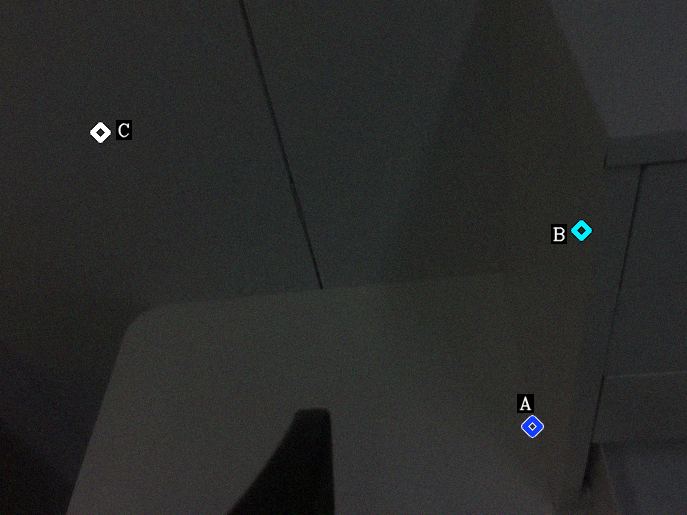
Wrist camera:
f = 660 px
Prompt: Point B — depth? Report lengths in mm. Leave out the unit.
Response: 332

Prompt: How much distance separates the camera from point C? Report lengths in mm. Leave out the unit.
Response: 588

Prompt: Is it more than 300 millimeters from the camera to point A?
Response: Yep.

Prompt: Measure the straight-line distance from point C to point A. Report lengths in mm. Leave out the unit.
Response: 459

